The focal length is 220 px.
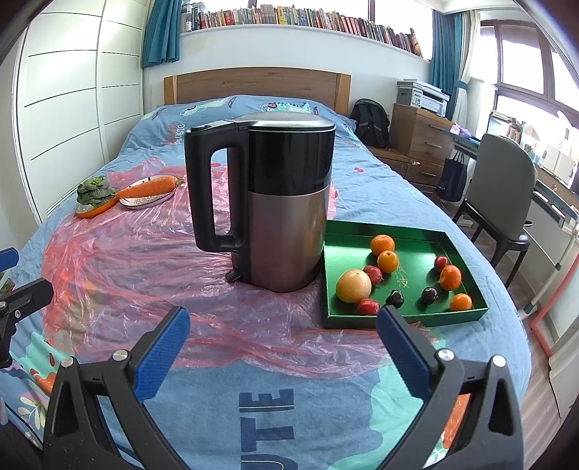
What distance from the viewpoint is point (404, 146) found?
1495 mm

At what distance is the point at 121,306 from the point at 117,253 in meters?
0.14

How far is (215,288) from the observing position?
31.2 cm

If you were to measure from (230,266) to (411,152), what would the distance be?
1729mm

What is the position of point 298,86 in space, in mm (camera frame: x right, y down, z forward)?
(119, -1230, 1442)

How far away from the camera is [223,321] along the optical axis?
0.27 meters

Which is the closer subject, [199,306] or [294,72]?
[199,306]

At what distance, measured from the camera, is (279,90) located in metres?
1.46

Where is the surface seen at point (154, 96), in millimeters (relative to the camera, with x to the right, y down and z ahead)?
(-1152, -1312, 1427)

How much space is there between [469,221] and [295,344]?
2179mm

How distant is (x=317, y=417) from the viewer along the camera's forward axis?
0.586 feet

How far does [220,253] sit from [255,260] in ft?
0.34

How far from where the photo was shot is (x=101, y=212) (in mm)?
480

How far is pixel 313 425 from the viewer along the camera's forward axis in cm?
17.3

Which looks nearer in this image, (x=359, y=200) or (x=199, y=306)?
(x=199, y=306)

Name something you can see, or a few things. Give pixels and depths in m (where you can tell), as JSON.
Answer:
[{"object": "large yellow-orange grapefruit", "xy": [354, 285], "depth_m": 0.292}, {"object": "green tray", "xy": [415, 315], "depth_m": 0.254}, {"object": "chair", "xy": [503, 195]}]

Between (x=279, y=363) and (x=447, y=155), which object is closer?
(x=279, y=363)

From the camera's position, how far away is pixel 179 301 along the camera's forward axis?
0.940 ft
